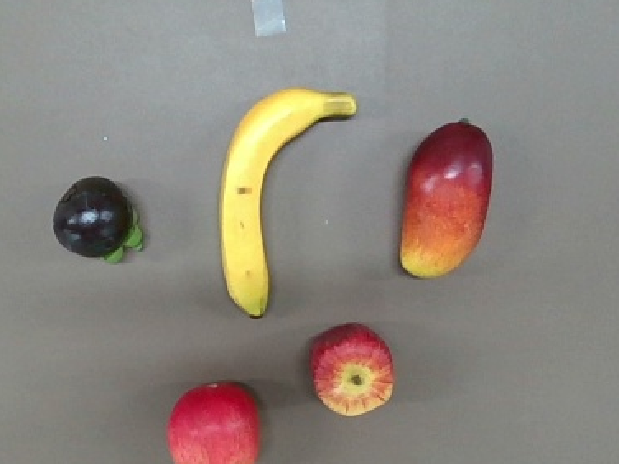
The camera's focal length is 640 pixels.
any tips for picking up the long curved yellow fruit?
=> grip gently around the middle
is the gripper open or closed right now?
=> can't tell, gripper not in view
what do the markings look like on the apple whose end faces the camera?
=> It has red streaks radiating out from a yellowish center.
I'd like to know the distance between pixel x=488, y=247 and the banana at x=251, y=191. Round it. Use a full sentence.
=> The 3D distance between pixel x=488, y=247 and the banana at x=251, y=191 comes to 8 inches.
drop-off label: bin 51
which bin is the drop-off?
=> bin 51
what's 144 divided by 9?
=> 16
